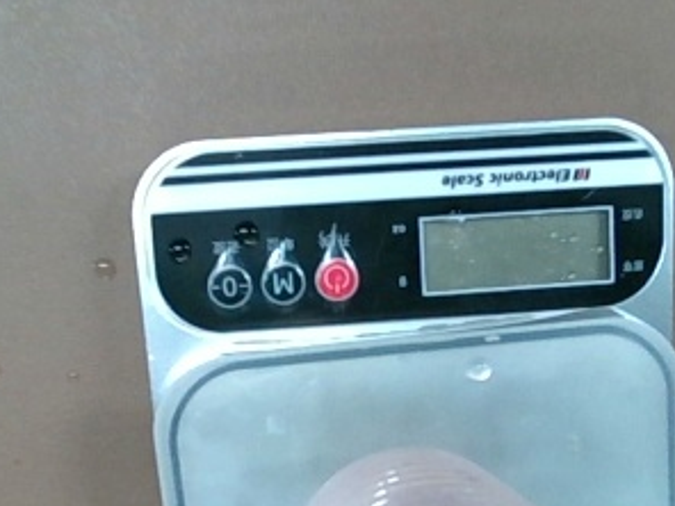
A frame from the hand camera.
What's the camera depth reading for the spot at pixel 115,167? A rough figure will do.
~25 centimetres

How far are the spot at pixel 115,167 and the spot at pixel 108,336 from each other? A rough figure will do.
~5 centimetres

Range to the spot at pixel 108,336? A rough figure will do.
~26 centimetres

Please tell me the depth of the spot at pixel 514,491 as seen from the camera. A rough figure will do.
~24 centimetres

